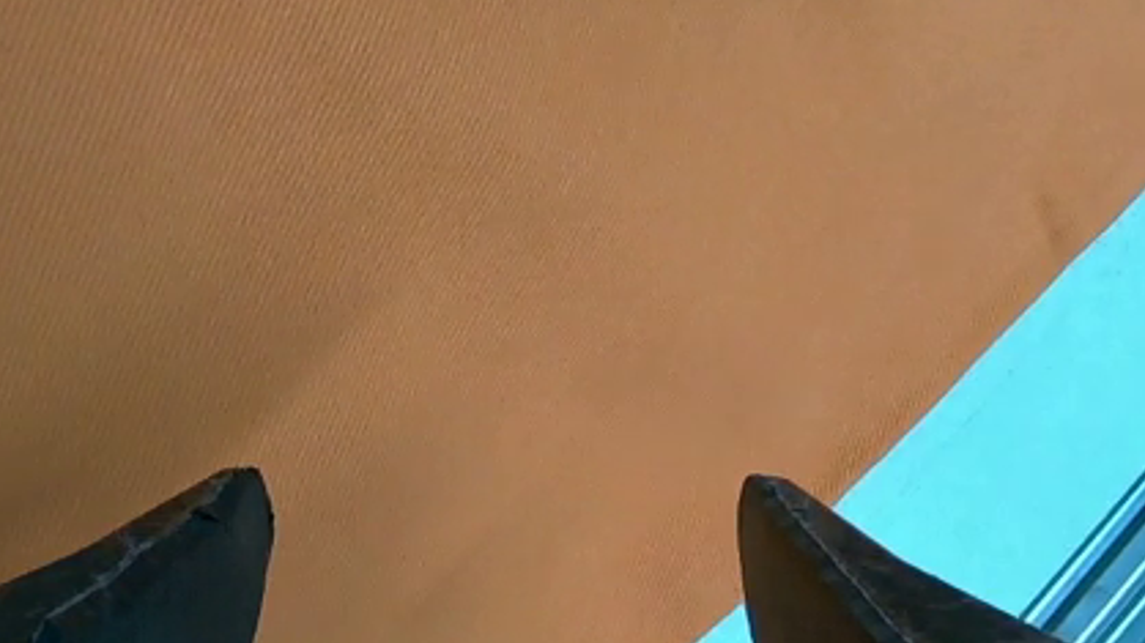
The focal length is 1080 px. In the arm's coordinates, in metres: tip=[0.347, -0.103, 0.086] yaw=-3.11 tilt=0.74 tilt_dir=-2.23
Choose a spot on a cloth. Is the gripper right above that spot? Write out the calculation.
Cloth: at (499, 129)
Going straight down, the gripper lands at: (339, 369)
Offset right in the picture ≈ 0.033 m
Offset up in the picture ≈ 0.043 m
Picture right, in the arm's axes = (cos(yaw), sin(yaw)) = (cos(-3.11), sin(-3.11)) = (-1.000, -0.032)
Picture up, in the arm's axes = (-sin(yaw), cos(yaw)) = (0.032, -1.000)
Move = offset right × picture right + offset up × picture up = 0.033 × (-1.000, -0.032) + 0.043 × (0.032, -1.000) = (-0.032, -0.044) m
Target = tip + move = (0.347, -0.103) + (-0.032, -0.044) = (0.315, -0.147) m
Distance to move = √((-0.032)² + (-0.044)²) = 0.054 m
Lined up (within 0.02 m)? 0.054 ≥ 0.02, so no
